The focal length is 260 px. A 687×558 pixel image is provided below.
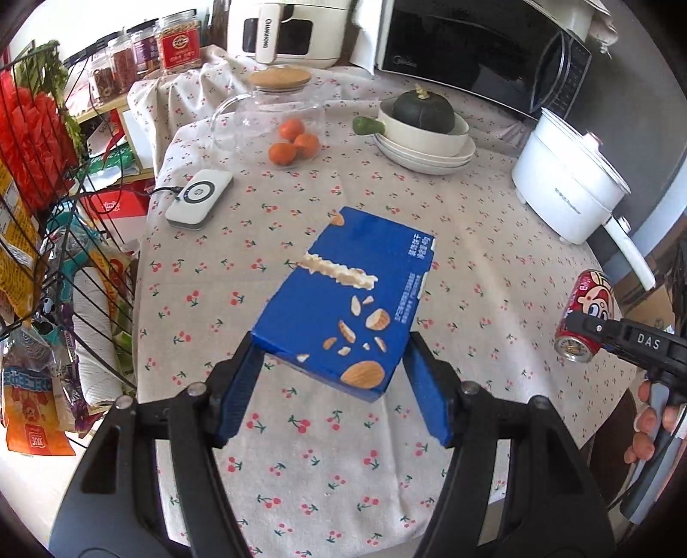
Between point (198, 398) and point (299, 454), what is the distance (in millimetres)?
148

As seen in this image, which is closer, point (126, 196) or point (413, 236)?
point (413, 236)

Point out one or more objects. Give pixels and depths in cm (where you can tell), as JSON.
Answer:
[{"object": "blue biscuit box", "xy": [348, 300], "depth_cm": 10.7}, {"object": "dark squash", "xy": [426, 124], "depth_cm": 32.7}, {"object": "cherry-print tablecloth", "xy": [275, 266], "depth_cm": 26.0}, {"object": "white charger", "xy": [199, 198], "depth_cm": 28.1}, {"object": "white electric pot", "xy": [571, 184]}, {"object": "microwave", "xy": [477, 56]}]

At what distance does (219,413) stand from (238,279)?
0.638ft

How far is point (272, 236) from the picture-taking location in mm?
279

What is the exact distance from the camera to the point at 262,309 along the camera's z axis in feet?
0.77

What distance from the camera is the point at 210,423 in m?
0.06

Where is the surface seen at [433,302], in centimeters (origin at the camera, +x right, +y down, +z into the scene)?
(10.4, 3.3, 25.8)

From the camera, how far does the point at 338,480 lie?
159 mm

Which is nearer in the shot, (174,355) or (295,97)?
(174,355)

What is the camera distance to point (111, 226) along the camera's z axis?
25.62 inches

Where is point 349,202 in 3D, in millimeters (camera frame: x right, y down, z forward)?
(21, -84, 319)

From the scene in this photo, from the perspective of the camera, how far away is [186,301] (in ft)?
0.74

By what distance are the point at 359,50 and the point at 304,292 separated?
0.52m

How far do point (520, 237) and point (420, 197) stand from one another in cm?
17.3

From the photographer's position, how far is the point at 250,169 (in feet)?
1.11

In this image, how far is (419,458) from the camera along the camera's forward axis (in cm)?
17.2

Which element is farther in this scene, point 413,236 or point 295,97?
point 295,97
